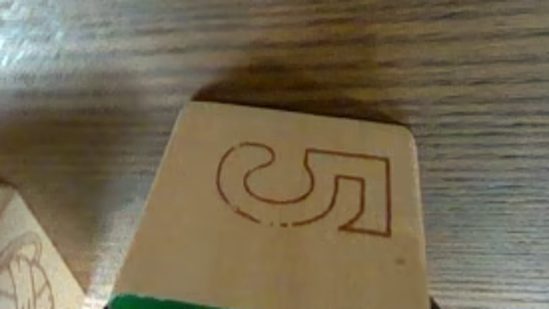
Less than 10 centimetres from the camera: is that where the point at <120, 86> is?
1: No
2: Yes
2
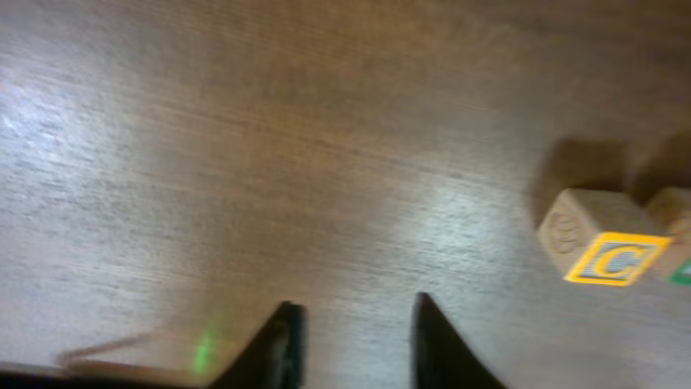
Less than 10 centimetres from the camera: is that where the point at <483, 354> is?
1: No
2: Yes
1
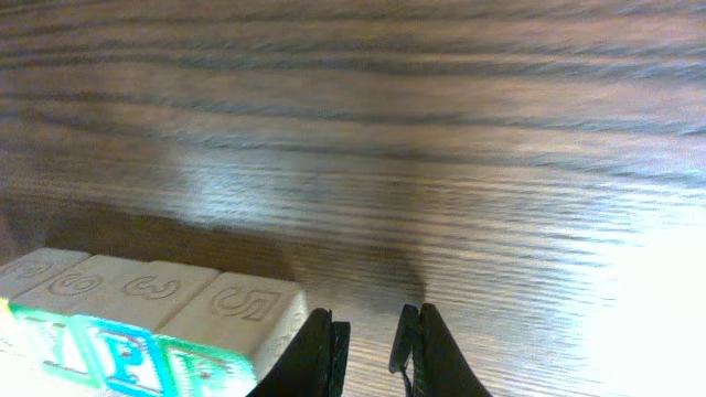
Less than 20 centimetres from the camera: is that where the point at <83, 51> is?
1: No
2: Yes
2
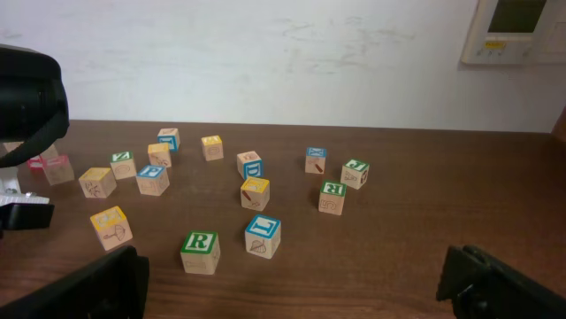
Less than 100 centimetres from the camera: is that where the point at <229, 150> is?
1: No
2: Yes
2
